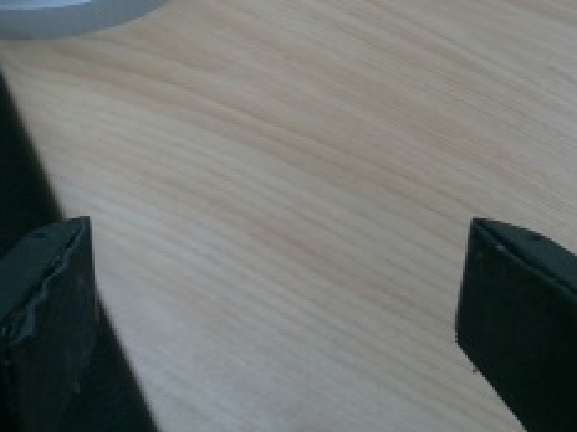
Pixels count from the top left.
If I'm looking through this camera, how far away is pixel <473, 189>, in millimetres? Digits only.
211
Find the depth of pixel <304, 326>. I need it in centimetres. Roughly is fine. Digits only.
17
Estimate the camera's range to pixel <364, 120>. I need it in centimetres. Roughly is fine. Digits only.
22
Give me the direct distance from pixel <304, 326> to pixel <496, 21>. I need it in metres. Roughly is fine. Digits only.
0.19
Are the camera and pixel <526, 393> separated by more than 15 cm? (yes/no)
No
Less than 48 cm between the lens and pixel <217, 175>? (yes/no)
Yes
